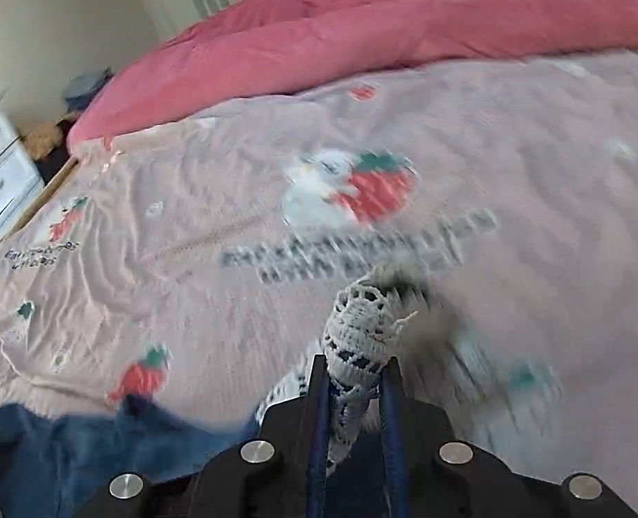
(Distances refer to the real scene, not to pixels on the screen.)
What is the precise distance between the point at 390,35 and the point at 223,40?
0.386 meters

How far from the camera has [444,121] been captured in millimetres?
477

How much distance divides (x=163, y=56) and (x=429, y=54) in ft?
2.238

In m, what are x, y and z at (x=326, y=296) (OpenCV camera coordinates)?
(0.006, 0.030, 0.345)

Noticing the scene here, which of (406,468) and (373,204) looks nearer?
(406,468)

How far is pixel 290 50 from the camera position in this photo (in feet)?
2.226

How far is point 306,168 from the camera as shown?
49.7 centimetres

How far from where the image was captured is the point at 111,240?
557 mm

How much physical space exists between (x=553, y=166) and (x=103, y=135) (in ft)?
2.983

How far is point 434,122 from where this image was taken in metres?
0.483

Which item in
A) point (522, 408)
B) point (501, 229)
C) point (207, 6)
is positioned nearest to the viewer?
point (522, 408)

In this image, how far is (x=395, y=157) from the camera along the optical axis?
456mm

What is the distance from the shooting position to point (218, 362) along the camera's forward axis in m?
0.338

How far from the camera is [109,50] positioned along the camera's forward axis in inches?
98.74

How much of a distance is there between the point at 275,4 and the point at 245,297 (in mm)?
1241

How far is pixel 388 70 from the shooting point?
0.635 metres

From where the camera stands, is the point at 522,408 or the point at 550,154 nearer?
the point at 522,408

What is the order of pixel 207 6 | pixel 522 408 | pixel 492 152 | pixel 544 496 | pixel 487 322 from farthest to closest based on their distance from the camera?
pixel 207 6 > pixel 492 152 > pixel 487 322 > pixel 522 408 > pixel 544 496

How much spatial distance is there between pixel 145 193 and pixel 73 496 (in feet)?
1.550

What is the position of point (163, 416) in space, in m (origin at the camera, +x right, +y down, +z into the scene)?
(-0.118, 0.116, 0.288)

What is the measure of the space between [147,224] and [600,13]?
807 mm

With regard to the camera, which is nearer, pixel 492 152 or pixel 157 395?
pixel 157 395

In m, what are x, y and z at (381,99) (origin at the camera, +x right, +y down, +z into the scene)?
(0.084, -0.224, 0.566)
